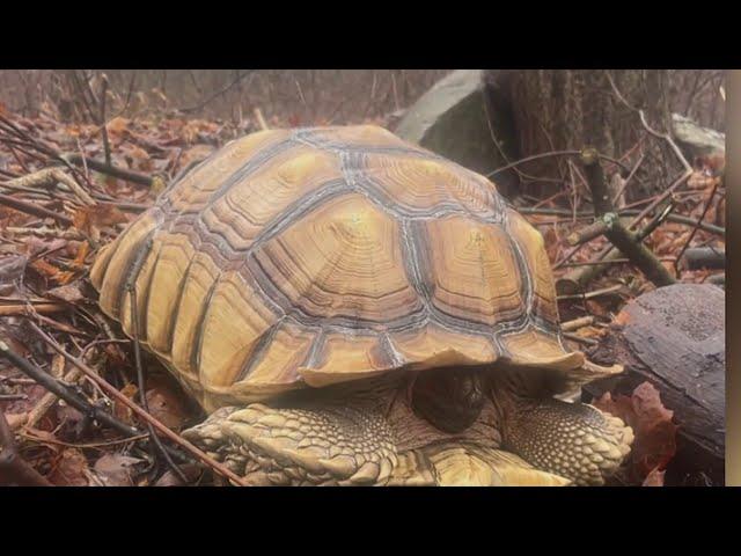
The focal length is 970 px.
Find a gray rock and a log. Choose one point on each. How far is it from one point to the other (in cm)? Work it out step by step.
Gray rock: at (464, 123), depth ≈ 160.2 cm
Log: at (675, 370), depth ≈ 83.5 cm
Gap in the image plane ≈ 35.2 cm
Depth gap = 160.2 − 83.5 = 76.7 cm
Distance = √(gap in the image plane² + depth gap²) = √(35.2² + 76.7²) = 84.4 cm
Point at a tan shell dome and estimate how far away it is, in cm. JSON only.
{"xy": [331, 269], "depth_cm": 79.4}
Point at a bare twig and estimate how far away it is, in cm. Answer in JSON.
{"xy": [137, 409], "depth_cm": 73.8}
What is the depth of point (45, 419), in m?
0.75
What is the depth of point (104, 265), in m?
0.96
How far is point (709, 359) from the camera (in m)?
0.82
